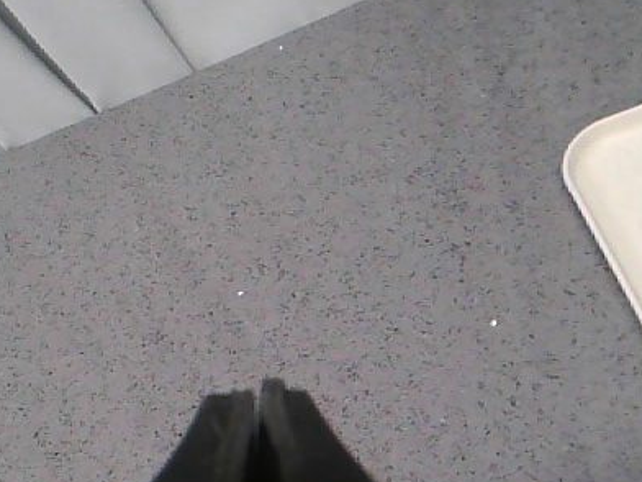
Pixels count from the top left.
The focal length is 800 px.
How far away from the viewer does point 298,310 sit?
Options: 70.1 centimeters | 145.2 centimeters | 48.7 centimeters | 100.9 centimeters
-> 48.7 centimeters
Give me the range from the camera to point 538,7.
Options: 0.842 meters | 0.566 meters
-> 0.566 meters
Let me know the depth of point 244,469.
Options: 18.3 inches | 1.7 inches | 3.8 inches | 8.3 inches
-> 3.8 inches
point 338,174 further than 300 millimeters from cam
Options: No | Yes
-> Yes
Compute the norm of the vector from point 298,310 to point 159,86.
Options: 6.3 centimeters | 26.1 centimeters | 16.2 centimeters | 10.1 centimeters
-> 26.1 centimeters
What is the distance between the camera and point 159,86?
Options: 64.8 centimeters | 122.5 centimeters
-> 64.8 centimeters
